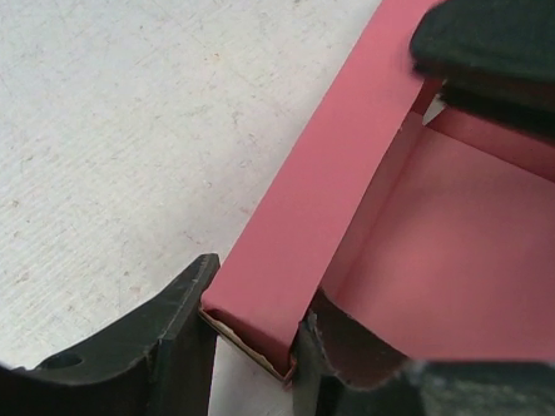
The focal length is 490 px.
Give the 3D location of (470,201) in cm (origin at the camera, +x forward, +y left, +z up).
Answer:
(20.2, -7.9, 0.3)

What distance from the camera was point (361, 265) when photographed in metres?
0.190

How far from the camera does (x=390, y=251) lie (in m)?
0.193

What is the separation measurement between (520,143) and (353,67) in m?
0.105

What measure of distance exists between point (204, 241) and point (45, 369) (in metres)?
0.123

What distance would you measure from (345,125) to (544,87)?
4.3 cm

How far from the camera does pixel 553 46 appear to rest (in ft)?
0.321

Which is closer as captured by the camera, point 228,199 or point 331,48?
point 228,199

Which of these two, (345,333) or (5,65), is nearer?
(345,333)

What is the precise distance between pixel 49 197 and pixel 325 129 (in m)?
0.128

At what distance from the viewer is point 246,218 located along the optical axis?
197 mm

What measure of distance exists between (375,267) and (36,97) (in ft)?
0.525

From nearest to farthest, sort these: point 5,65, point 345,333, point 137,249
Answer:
point 345,333, point 137,249, point 5,65

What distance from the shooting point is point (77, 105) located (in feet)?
0.691

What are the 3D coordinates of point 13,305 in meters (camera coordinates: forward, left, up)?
(0.180, 0.099, -0.036)

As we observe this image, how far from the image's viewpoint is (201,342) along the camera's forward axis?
4.46 inches

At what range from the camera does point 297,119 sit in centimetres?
21.3

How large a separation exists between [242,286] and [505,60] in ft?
0.241

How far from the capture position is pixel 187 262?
0.189 m

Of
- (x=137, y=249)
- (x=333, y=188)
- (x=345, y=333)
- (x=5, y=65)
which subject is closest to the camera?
(x=345, y=333)

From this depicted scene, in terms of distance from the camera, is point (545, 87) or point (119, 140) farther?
point (119, 140)

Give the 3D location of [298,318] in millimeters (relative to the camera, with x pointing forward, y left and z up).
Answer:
(100, -4, -23)

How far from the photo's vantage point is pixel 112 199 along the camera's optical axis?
197mm
